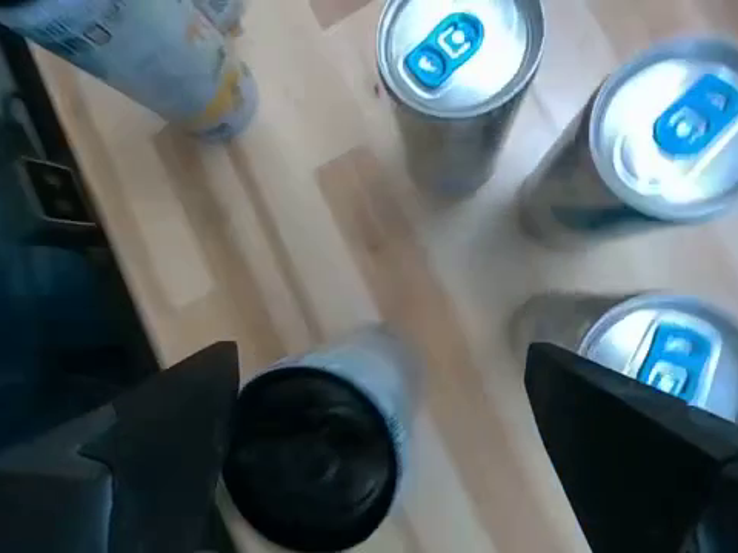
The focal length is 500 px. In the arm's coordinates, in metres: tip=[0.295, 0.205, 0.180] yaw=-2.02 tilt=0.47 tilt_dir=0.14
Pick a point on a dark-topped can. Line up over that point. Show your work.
Dark-topped can: at (315, 446)
Spot straight below the gripper: (440, 323)
Gap right in the picture ≈ -0.022 m
Gap up in the picture ≈ -0.026 m
Picture right, in the arm's axes = (cos(yaw), sin(yaw)) = (cos(-2.02), sin(-2.02)) = (-0.434, -0.901)
Picture up, in the arm's axes = (-sin(yaw), cos(yaw)) = (0.901, -0.434)
Move = gap right · picture right + gap up · picture up = -0.022 · (-0.434, -0.901) + (-0.026) · (0.901, -0.434) = (-0.014, 0.031) m
Target = tip + move = (0.295, 0.205) + (-0.014, 0.031) = (0.281, 0.236) m
Distance to move = √((-0.014)² + 0.031²) = 0.034 m
Lined up before the move (within 0.02 m)? 0.034 ≥ 0.02, so no
